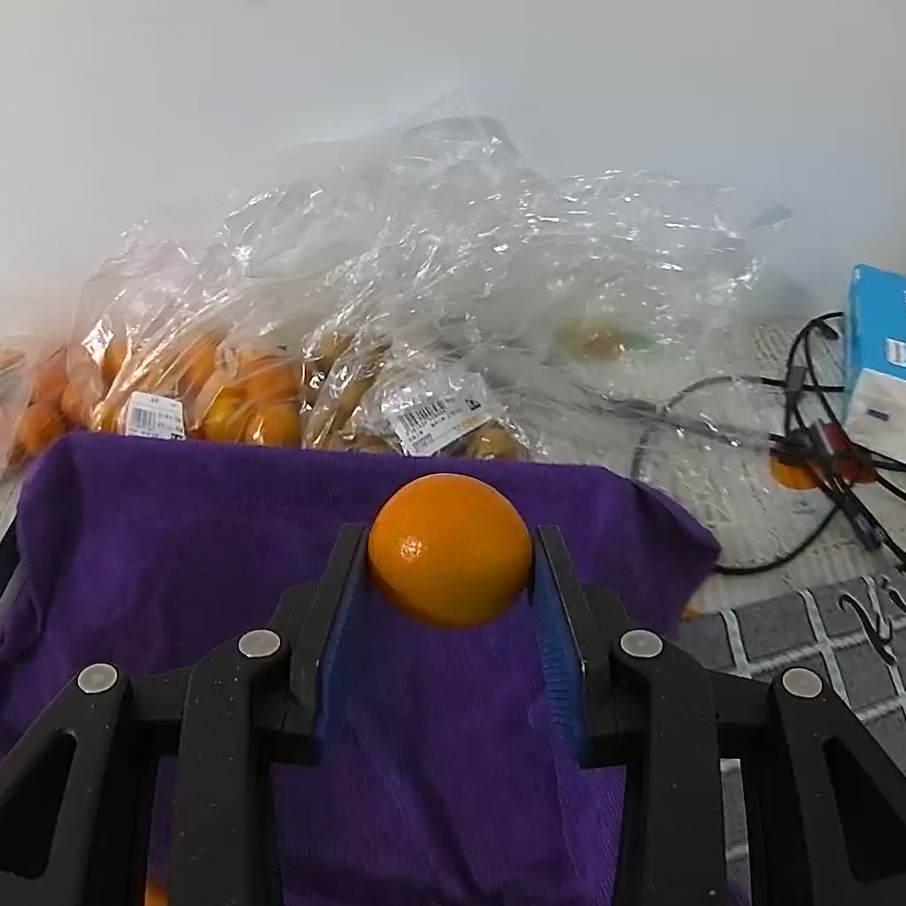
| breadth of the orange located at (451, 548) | 3.2 centimeters |
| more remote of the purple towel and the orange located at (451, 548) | The purple towel |
